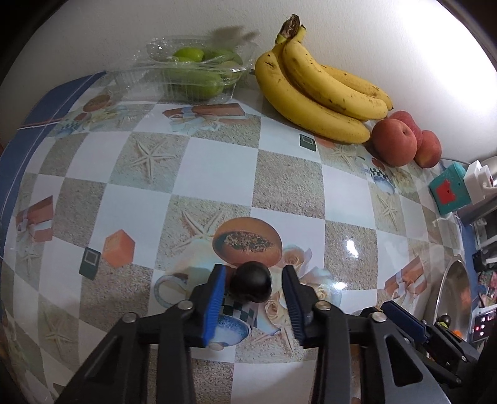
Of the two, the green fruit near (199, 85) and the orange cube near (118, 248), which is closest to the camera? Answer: The orange cube.
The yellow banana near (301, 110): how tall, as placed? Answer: 0.056 m.
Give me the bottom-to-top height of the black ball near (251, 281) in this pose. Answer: 0.020 m.
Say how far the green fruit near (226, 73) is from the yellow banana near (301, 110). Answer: 0.093 m.
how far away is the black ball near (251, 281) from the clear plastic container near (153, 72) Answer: 0.256 m.
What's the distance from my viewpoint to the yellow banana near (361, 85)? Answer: 0.184 m.
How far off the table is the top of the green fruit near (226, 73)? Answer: 0.043 m.
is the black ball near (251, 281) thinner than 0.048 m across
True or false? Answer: True.
